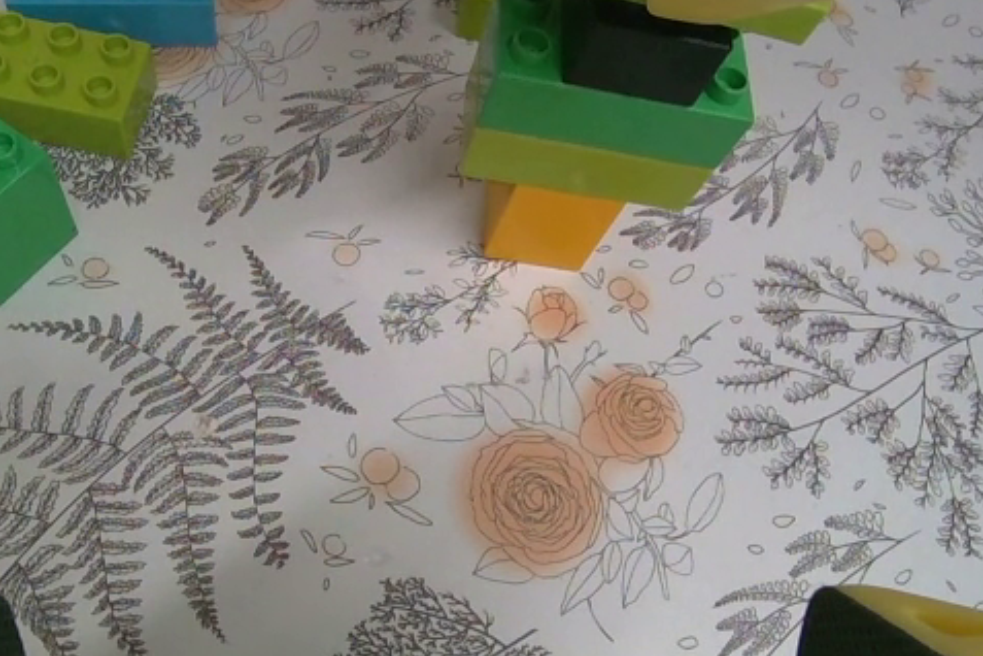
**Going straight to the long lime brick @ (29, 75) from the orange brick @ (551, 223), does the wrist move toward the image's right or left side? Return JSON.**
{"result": "left"}

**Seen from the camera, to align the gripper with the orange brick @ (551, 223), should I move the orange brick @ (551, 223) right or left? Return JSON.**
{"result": "left"}

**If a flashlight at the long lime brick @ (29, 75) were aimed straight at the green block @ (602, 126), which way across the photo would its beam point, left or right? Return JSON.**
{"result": "right"}

